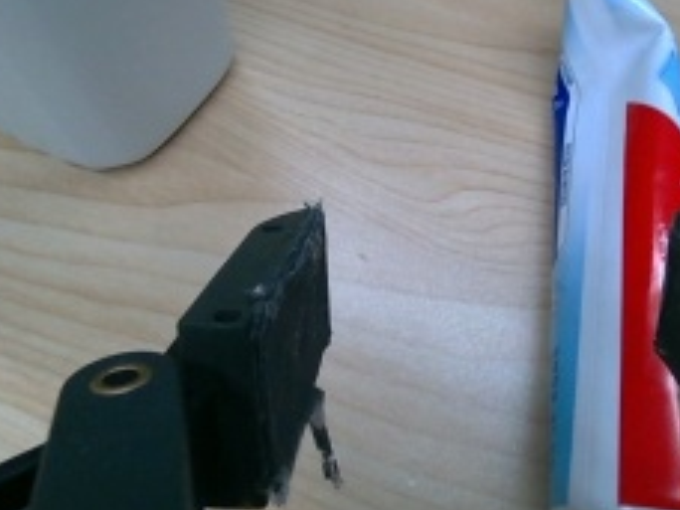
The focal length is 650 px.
i need the depth for the grey rectangular bin near column 22, row 1
Measure in cm. No need to be exact.

15 centimetres

Is the distance from the camera to pixel column 571, row 505 greater than the distance to pixel column 350, row 192? (yes/no)

no

Estimate the real-world distance between pixel column 225, row 82 and pixel column 350, row 192. Measure in cm. No need to be exact.

6 centimetres

Between pixel column 586, row 275 and the grey rectangular bin near column 22, row 1, what's the distance in cm? No need to be exact.

14 centimetres

Can you tell how far pixel column 225, row 82 is from the camera in cm? No need to be exact.

23 centimetres

How far off is pixel column 609, row 484 from whoever took this picture in cm? No need to be exact.

13 centimetres

nearer the camera? pixel column 386, row 222 or pixel column 586, row 275

pixel column 586, row 275

